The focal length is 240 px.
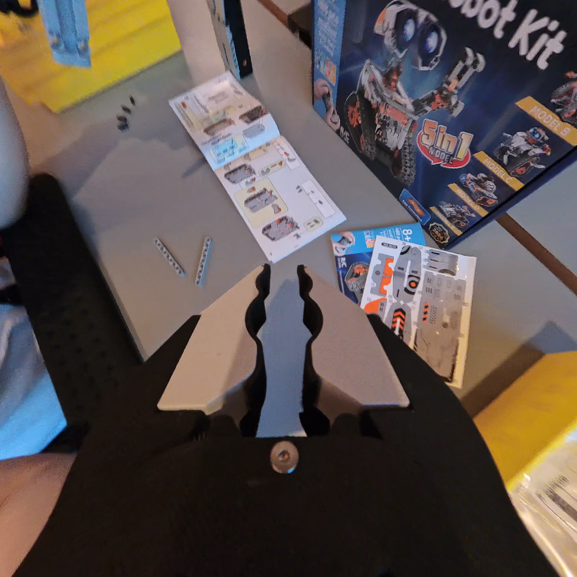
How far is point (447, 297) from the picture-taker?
309 mm

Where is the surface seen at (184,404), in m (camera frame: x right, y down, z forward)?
(-0.027, 0.031, 0.064)

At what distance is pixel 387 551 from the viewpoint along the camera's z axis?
3.9 centimetres

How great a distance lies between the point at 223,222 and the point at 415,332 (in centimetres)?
30.4

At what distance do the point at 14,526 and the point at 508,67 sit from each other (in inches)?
19.83

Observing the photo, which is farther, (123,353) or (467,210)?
(123,353)

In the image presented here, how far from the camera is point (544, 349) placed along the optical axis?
0.949 ft

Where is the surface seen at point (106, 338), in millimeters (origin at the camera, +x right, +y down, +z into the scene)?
(-228, 63, 304)

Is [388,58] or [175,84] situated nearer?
[388,58]

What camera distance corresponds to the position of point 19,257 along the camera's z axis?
34.1cm

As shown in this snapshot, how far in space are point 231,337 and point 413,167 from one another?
0.309m

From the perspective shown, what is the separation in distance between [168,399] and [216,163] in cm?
39.6

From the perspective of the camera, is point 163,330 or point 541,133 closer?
point 541,133

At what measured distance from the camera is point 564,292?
30.4 centimetres

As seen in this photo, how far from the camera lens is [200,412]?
63mm

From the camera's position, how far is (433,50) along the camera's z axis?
20.0 centimetres

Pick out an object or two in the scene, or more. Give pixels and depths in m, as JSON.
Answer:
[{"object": "bench", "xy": [125, 193], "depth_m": 0.385}]

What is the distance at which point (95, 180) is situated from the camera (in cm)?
39.5
